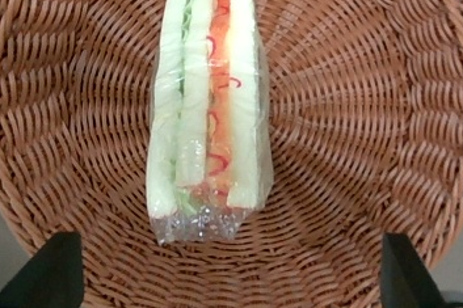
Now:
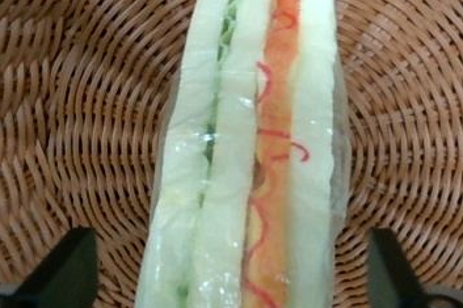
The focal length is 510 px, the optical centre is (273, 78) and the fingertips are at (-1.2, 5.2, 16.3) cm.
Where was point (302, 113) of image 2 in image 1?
[235, 61]
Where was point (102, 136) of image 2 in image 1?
[109, 112]
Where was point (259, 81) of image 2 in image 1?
[208, 46]
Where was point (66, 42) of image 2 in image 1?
[77, 49]
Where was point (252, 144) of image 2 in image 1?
[207, 82]
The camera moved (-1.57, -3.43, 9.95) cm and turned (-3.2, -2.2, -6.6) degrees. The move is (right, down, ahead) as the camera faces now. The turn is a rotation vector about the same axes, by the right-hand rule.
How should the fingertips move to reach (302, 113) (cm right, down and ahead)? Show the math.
Same point in image 1: (235, 61)
Lens distortion: small
Without the rotation = (235, 61) rotated by (3.2, 2.2, 6.6) degrees = (258, 29)
Disparity in y = 29 − 113 = -84 px
Pixels from centre = 29 − 78 = -49 px
Depth = (focal length × move down − pixels from centre × move ahead) ÷ disparity = (510 × (-3.43) − (-49) × 9.95) ÷ (-84) = (-1749.3 − (-487.55)) ÷ (-84) = -1261.75 ÷ (-84) = 15.0 cm
Right of the camera = (x − centre x) × depth ÷ focal length = (302 − 273) × 15.0 ÷ 510 = 0.9 cm
Down from the camera = (y − centre y) × depth ÷ focal length = (113 − 78) × 15.0 ÷ 510 = 1.0 cm
From the fingertips = (right, down, depth) − fingertips = (0.9, 1.0, 15.0) − (-1.2, 5.2, 16.3) = (2.1, -4.2, -1.3) cm
Would closing now pinch that exact spot? no
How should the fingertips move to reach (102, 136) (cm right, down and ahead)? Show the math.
Same point in image 1: (109, 112)
Lens distortion: small
Without the rotation = (109, 112) rotated by (3.2, 2.2, 6.6) degrees = (129, 66)
Disparity in y = 66 − 136 = -70 px
Pixels from centre = 66 − 78 = -12 px
Depth = (focal length × move down − pixels from centre × move ahead) ÷ disparity = (510 × (-3.43) − (-12) × 9.95) ÷ (-70) = (-1749.3 − (-119.4)) ÷ (-70) = -1629.9 ÷ (-70) = 23.3 cm
Right of the camera = (x − centre x) × depth ÷ focal length = (102 − 273) × 23.3 ÷ 510 = -7.8 cm
Down from the camera = (y − centre y) × depth ÷ focal length = (136 − 78) × 23.3 ÷ 510 = 2.6 cm
From the fingertips = (right, down, depth) − fingertips = (-7.8, 2.6, 23.3) − (-1.2, 5.2, 16.3) = (-6.6, -2.6, 7.0) cm
Would closing now pinch that exact spot? no
